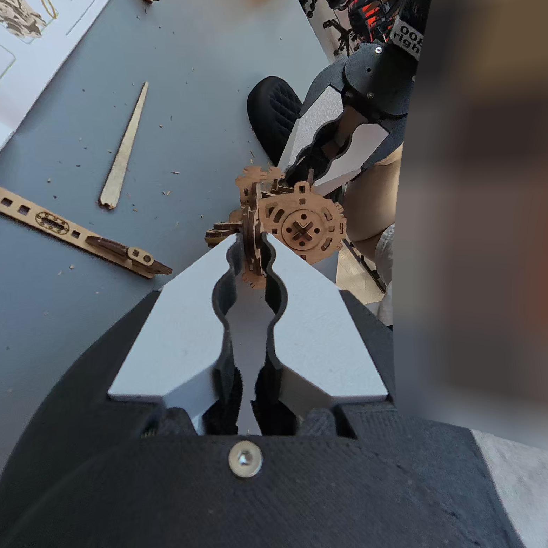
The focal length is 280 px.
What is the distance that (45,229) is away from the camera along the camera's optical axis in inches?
4.66

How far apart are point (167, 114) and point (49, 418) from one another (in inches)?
7.99

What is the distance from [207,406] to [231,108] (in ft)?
0.888

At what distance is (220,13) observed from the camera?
287 mm

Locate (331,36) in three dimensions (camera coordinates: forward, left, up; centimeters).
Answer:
(390.7, -79.9, 336.2)

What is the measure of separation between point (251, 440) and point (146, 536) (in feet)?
0.066

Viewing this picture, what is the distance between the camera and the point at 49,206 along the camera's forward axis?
124mm

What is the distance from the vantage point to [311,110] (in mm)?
242

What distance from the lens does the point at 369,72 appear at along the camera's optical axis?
24.5 cm

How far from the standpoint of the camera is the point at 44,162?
4.95 inches

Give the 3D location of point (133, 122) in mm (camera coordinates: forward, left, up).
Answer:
(167, 88, 95)

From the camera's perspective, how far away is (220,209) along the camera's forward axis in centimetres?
21.9

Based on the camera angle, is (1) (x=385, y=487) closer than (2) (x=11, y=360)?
Yes

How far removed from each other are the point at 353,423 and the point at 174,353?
45 mm

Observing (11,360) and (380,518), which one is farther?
(11,360)

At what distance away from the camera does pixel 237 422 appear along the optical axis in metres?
0.187

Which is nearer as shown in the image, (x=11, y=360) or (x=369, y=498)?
(x=369, y=498)

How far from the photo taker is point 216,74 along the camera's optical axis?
256mm

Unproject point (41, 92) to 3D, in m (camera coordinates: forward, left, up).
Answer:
(0.128, 0.115, 0.090)

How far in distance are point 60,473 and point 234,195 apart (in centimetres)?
21.4

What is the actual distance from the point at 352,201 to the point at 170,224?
301mm
